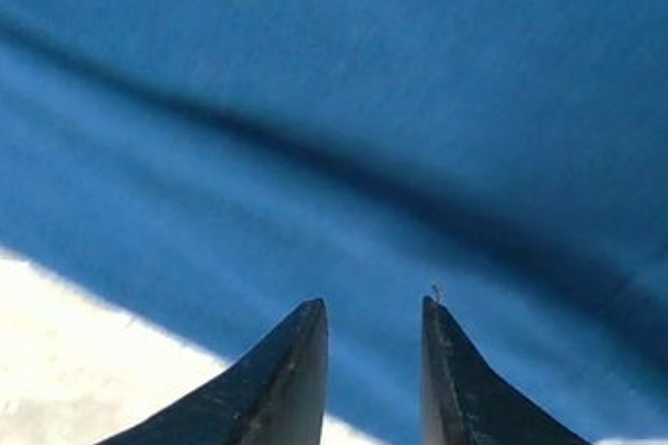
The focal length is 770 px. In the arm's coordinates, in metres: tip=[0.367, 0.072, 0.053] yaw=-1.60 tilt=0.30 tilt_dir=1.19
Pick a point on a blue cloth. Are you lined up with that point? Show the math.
Blue cloth: at (237, 38)
Going straight down, the gripper lands at: (421, 196)
Offset right in the picture ≈ -0.039 m
Offset up in the picture ≈ 0.035 m
Picture right, in the arm's axes = (cos(yaw), sin(yaw)) = (cos(-1.60), sin(-1.60)) = (-0.029, -1.000)
Picture up, in the arm's axes = (-sin(yaw), cos(yaw)) = (1.000, -0.029)
Move = offset right × picture right + offset up × picture up = -0.039 × (-0.029, -1.000) + 0.035 × (1.000, -0.029) = (0.036, 0.038) m
New position = tip + move = (0.367, 0.072) + (0.036, 0.038) = (0.403, 0.110) m
Length of the move = √(0.036² + 0.038²) = 0.052 m
Lined up (within 0.02 m)? 0.052 ≥ 0.02, so no
